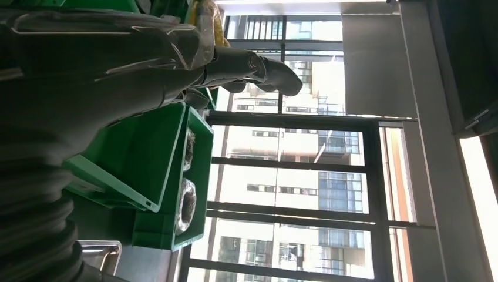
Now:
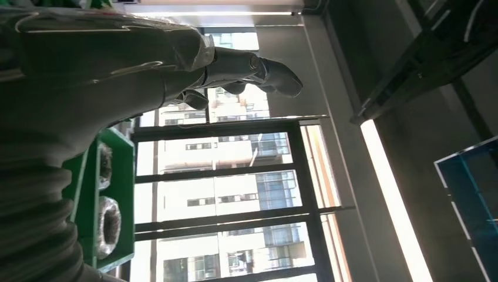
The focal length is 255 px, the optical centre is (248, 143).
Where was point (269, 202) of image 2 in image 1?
[329, 201]
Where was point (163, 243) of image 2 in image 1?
[222, 221]
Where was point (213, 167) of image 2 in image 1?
[278, 158]
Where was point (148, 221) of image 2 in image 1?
[211, 200]
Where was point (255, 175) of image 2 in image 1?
[319, 171]
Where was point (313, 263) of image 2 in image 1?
[372, 277]
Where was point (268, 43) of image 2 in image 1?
[355, 33]
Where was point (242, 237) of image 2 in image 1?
[296, 230]
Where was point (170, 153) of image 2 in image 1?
[237, 137]
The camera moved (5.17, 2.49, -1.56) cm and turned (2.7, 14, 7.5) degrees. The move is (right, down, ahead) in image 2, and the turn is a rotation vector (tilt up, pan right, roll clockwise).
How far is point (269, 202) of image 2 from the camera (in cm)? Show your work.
Match in image 1: (329, 201)
Lens distortion: small
Corrected for the turn = (329, 201) rotated by (-2.7, -14, -7.5) degrees = (272, 204)
Disparity in x = 272 - 269 = 3 px, too small to triangulate
Estimated depth: about 233.5 cm
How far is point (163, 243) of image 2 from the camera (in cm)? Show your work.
Match in image 1: (222, 221)
Lens distortion: small
Corrected for the turn = (222, 221) rotated by (-2.7, -14, -7.5) degrees = (168, 246)
Disparity in x = 168 - 163 = 5 px, too small to triangulate
Estimated depth: about 224.5 cm
